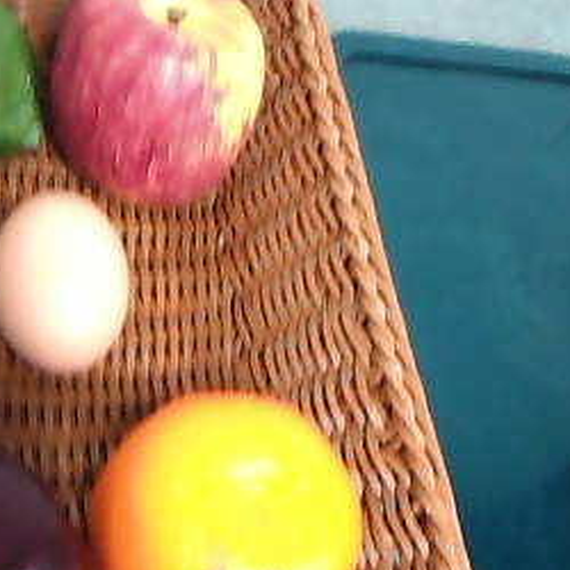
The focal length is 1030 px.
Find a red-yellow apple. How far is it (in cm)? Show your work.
Position in the image: (160, 49)
Edges: (55, 60), (256, 110)
Size in pixels = √((256 - 55)² + (110 - 60)²) = 207 px
Actual size ≈ 6.6 cm
Distance = focal length · actual size / size in pixels = 1030 · 6.6 / 207 = 32.8 cm
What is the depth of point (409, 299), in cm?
41.2
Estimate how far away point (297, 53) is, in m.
0.370
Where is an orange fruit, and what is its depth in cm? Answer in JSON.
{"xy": [226, 486], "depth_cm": 27.5}
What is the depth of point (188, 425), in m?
0.286
